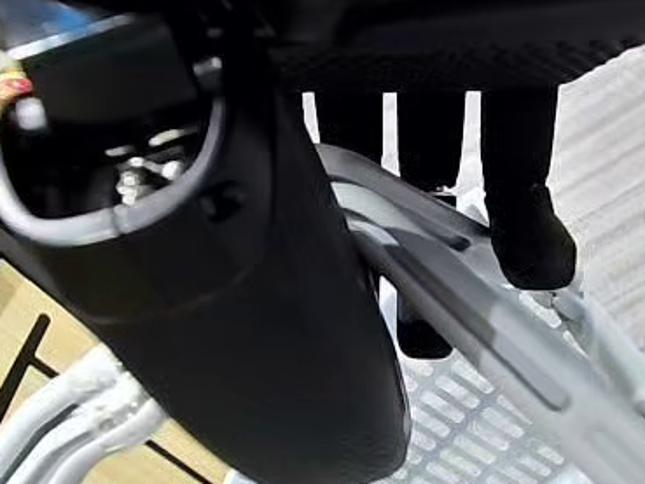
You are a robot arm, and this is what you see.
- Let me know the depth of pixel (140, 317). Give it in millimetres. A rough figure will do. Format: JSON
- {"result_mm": 64}
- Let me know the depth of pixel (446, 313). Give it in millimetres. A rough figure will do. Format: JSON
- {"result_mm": 84}
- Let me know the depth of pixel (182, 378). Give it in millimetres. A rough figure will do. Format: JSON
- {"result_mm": 73}
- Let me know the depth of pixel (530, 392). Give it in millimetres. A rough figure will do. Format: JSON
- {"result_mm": 81}
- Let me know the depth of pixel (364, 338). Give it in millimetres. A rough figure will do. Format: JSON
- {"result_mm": 81}
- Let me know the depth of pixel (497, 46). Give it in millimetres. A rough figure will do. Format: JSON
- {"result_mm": 64}
